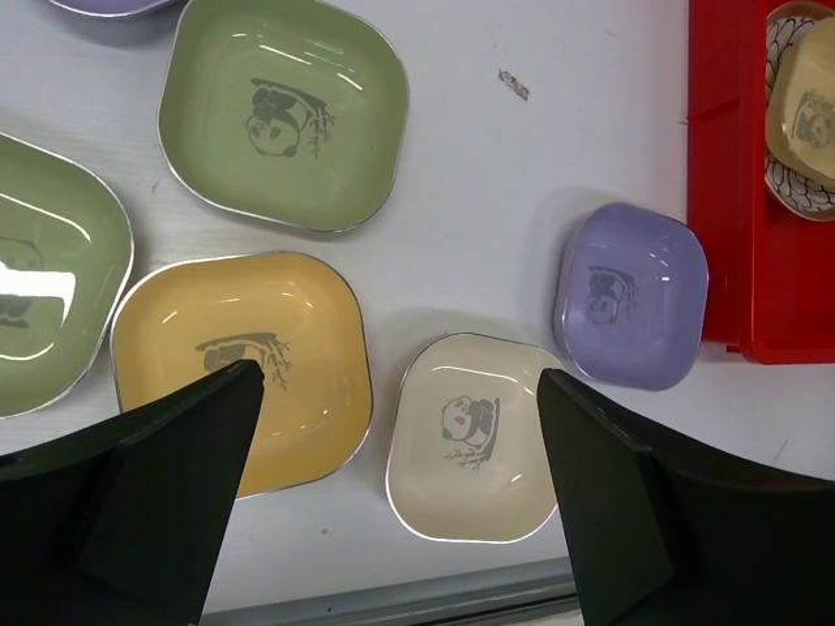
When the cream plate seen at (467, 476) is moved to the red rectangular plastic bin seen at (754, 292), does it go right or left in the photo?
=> right
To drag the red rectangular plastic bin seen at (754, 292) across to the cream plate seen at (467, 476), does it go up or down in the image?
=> down
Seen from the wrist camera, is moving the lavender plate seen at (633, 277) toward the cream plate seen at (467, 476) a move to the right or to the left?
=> left
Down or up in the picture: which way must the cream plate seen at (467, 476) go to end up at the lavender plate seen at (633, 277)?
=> up
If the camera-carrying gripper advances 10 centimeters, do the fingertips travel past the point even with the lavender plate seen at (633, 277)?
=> no
